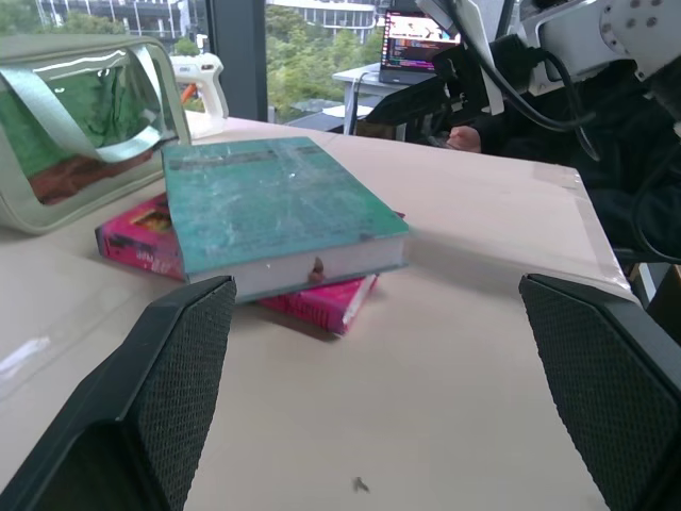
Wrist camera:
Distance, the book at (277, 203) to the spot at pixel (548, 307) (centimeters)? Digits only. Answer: 27.9
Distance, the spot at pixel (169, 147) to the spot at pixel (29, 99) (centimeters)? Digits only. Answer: 12.8
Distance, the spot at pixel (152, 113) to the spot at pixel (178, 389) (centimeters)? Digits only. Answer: 48.9
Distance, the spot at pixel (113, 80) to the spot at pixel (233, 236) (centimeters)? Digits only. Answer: 27.0
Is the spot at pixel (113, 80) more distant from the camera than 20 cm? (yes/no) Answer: Yes
